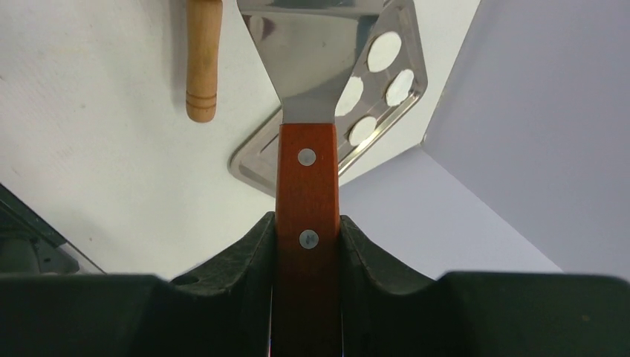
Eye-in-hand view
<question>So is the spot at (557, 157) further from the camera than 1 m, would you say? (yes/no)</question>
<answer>no</answer>
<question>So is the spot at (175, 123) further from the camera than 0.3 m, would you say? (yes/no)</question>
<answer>yes</answer>
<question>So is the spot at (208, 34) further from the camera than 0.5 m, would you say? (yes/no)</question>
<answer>no</answer>
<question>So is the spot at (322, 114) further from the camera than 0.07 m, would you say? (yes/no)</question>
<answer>yes</answer>
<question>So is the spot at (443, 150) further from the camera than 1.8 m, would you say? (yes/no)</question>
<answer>no</answer>
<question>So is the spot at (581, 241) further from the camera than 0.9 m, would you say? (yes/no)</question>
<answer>no</answer>
